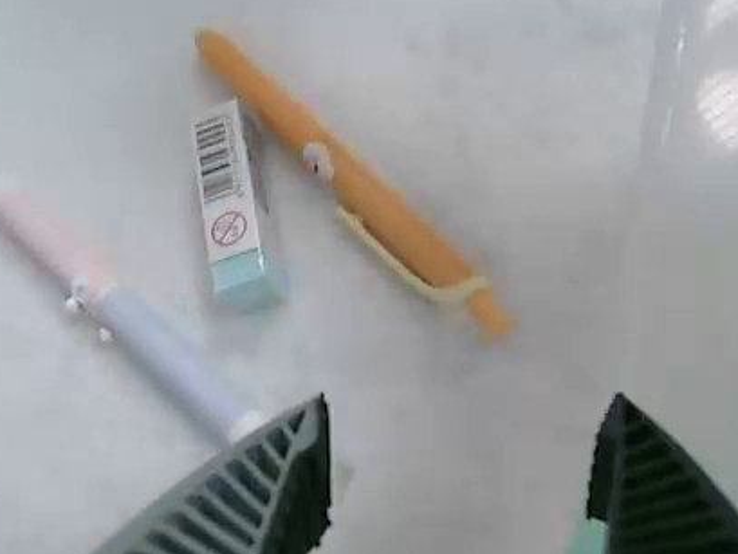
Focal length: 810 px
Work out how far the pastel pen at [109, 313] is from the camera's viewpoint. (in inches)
9.1 in
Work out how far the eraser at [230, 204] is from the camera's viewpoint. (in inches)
8.9 in
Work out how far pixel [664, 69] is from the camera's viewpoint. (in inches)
8.2 in
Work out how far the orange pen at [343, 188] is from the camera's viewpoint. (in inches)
8.7 in
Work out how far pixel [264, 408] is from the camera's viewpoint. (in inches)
8.2 in
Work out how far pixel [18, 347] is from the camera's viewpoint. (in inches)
9.4 in
